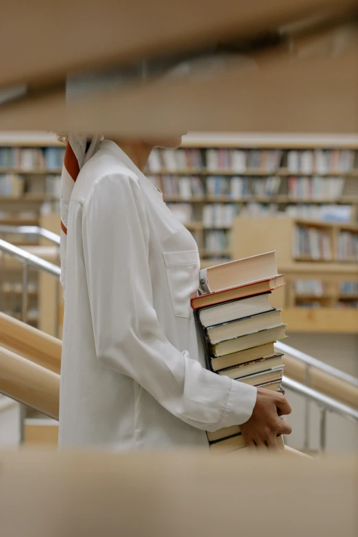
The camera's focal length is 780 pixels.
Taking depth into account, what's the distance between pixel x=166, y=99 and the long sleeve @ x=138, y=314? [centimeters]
57.3 cm.
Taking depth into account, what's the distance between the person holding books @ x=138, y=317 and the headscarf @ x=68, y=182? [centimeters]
36.2 cm.
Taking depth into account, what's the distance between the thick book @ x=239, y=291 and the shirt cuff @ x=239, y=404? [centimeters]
22.2 cm.
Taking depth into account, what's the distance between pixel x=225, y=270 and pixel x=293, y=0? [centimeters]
81.1 cm.
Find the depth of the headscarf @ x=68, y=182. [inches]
56.5 in.
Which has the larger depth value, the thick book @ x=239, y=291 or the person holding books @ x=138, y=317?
The thick book.
